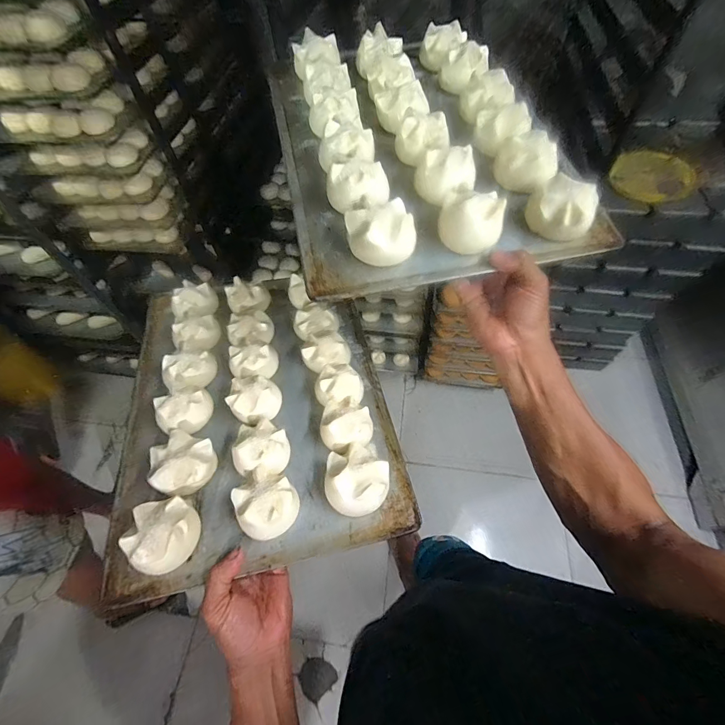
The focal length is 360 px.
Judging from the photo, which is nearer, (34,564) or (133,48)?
(34,564)

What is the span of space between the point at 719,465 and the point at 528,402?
4.100 feet

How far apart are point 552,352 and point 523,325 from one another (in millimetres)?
43

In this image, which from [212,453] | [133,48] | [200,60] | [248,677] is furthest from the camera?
[200,60]

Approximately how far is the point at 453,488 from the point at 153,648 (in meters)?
1.125

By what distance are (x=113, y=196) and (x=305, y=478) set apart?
934 mm

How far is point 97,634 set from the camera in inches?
43.62

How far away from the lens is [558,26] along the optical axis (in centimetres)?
107.2

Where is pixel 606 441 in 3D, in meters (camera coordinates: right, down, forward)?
(0.236, 0.076, 0.349)

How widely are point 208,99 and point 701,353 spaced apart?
5.825 feet

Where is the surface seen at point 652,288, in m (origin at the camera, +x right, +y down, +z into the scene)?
(0.904, -0.232, 1.127)

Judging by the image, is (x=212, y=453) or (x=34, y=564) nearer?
(x=212, y=453)

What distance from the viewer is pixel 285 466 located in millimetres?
419

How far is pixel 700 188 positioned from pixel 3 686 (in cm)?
238.9

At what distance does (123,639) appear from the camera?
1126 millimetres

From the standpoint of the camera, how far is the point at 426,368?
57.18 inches

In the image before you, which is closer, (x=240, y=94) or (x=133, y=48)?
(x=133, y=48)

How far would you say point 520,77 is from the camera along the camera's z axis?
1.267 meters

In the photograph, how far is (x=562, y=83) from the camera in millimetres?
1161

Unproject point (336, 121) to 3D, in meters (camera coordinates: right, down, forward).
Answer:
(-0.029, -0.271, 0.405)

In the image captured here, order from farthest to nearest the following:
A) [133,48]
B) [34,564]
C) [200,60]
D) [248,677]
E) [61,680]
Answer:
[61,680] → [200,60] → [133,48] → [34,564] → [248,677]

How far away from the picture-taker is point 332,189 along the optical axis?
0.378m

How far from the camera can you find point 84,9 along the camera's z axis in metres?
0.744
